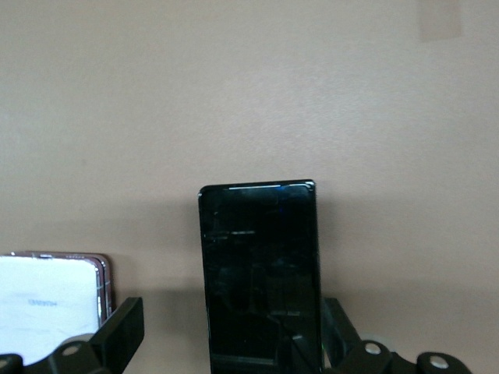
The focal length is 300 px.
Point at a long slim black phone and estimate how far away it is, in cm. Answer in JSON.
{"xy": [260, 273], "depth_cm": 17.7}
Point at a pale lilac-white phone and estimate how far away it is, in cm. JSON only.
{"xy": [48, 300], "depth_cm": 19.3}
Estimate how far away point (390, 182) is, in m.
0.181
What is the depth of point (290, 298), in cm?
17.6
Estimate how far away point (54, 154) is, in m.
0.201
